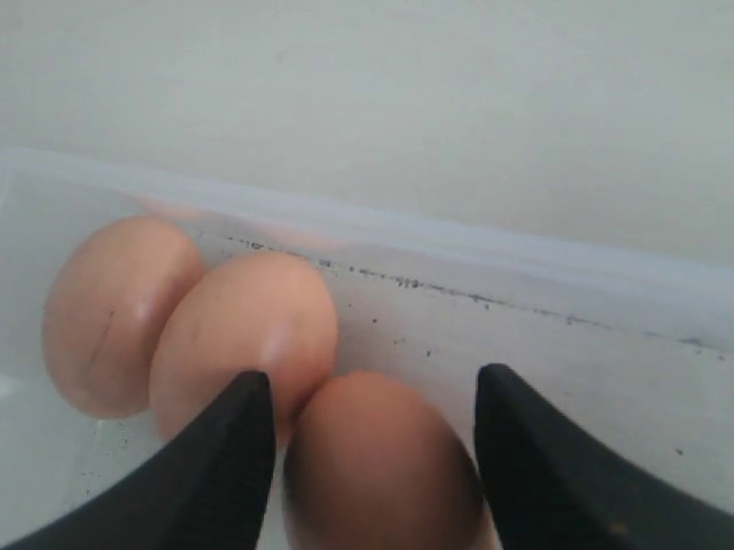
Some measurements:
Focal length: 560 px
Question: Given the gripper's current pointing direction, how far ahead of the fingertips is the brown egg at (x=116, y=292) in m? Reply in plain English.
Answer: Counting only the direction the gripper points, the brown egg at (x=116, y=292) is ahead of the jaw tips by 0.033 m.

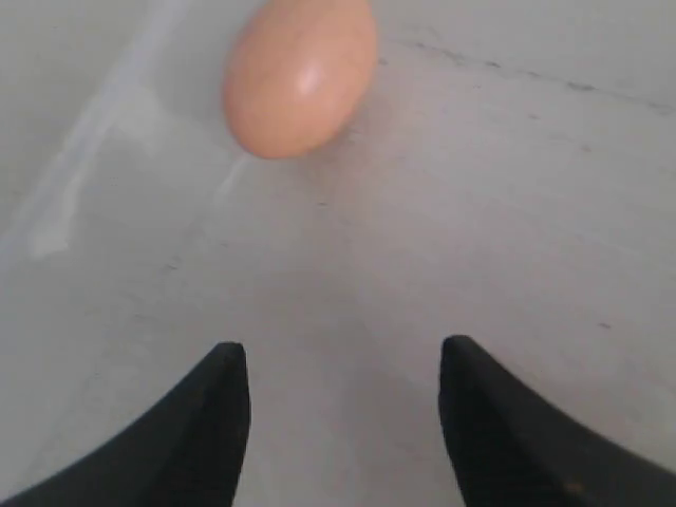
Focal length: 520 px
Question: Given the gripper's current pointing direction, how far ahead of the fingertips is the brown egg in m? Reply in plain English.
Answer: Counting only the direction the gripper points, the brown egg is ahead of the jaw tips by 0.055 m.

